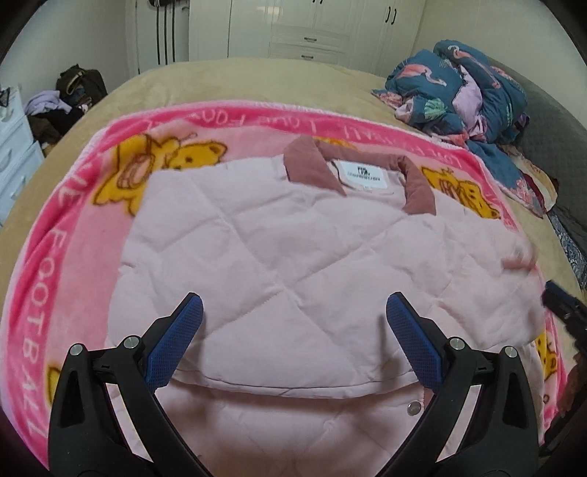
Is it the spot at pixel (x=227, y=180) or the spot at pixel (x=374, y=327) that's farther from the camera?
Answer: The spot at pixel (x=227, y=180)
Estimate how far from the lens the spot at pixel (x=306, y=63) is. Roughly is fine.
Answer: Roughly 107 centimetres
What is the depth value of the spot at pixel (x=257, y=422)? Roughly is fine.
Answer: Roughly 12 centimetres
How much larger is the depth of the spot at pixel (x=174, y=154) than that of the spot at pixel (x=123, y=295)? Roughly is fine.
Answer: Roughly 19 centimetres
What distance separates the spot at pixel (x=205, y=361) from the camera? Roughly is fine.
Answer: Roughly 12 centimetres
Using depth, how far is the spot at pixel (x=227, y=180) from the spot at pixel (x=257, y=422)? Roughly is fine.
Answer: Roughly 21 centimetres
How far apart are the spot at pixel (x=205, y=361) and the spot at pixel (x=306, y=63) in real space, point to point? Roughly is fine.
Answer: Roughly 146 centimetres
